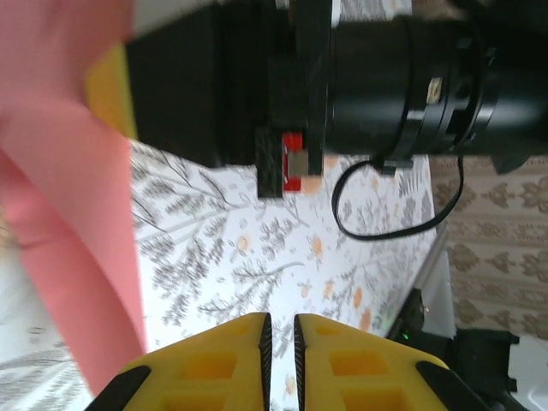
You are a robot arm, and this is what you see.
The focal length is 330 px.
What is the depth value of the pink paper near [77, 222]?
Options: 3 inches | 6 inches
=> 6 inches
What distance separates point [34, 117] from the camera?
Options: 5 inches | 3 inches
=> 5 inches
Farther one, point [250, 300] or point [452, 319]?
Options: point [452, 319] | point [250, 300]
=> point [452, 319]
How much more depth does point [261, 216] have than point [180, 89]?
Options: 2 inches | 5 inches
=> 5 inches
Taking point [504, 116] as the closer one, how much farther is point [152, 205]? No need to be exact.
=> 2 inches
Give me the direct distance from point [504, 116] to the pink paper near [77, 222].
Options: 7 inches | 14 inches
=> 7 inches
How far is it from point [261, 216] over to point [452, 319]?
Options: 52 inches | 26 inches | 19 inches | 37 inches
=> 26 inches
